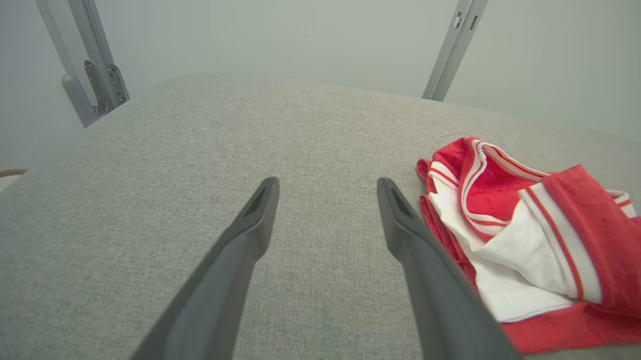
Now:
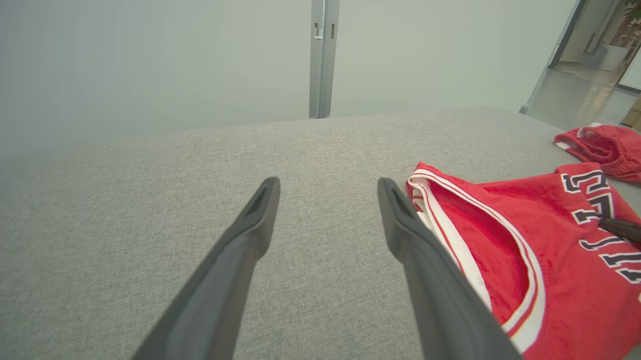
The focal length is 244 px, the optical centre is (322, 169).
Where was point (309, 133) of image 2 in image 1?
[441, 109]
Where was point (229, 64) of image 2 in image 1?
[367, 36]
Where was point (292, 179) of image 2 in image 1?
[430, 139]
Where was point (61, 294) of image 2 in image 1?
[269, 162]
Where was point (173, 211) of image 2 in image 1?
[337, 135]
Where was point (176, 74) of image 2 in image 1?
[320, 36]
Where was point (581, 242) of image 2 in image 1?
out of view
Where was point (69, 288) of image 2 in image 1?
[273, 160]
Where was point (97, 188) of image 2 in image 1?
[279, 105]
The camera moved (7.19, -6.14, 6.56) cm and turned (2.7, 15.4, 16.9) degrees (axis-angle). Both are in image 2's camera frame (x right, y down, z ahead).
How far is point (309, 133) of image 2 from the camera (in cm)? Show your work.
In image 1: (441, 109)
Lens distortion: small
With the camera's turn undone = (441, 109) rotated by (-2.7, -15.4, -16.9) degrees = (349, 105)
Parallax in x = 349 - 309 = 40 px
Pixels from centre = 349 - 322 = 27 px
Depth = (focal length * move right - pixels from centre * move ahead) / parallax = (244 * 7.19 - 27 * 6.56) / 40 = (1754.36 - 177.12) / 40 = 1577.24 / 40 = 39.4 cm
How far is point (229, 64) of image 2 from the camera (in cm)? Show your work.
In image 1: (367, 36)
Lens distortion: small
With the camera's turn undone = (367, 36) rotated by (-2.7, -15.4, -16.9) degrees = (263, 52)
Parallax in x = 263 - 229 = 34 px
Pixels from centre = 263 - 322 = -59 px
Depth = (focal length * move right - pixels from centre * move ahead) / parallax = (244 * 7.19 - (-59) * 6.56) / 34 = (1754.36 - (-387.04)) / 34 = 2141.4 / 34 = 63.0 cm
